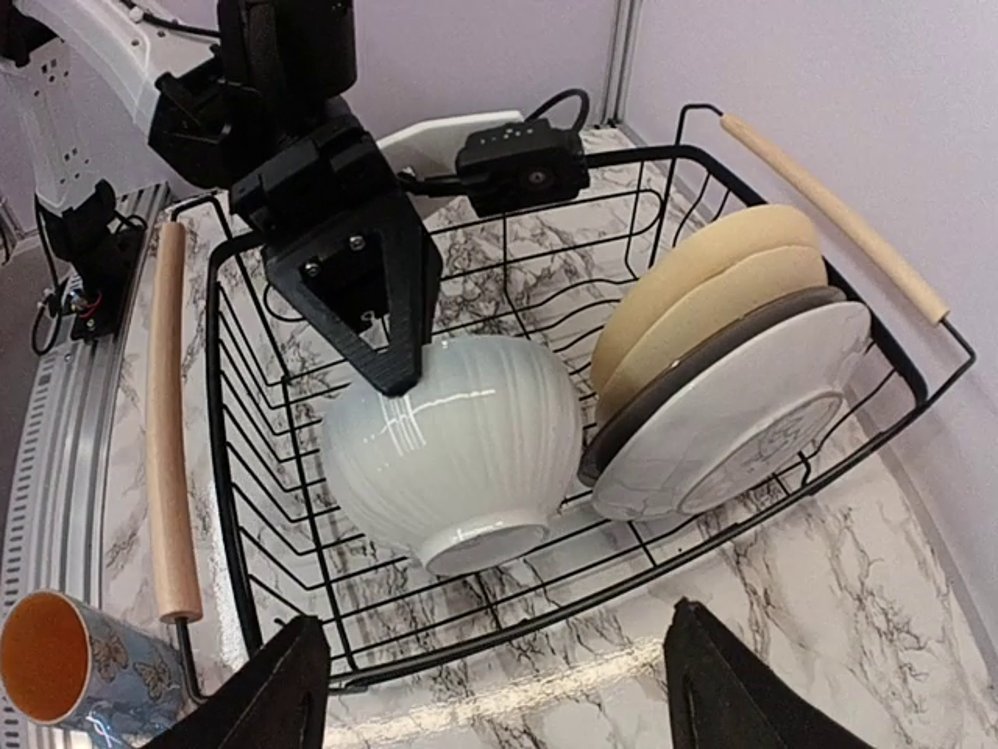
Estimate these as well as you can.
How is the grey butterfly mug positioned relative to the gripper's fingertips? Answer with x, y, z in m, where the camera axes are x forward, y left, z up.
(0.124, 0.218, -0.109)
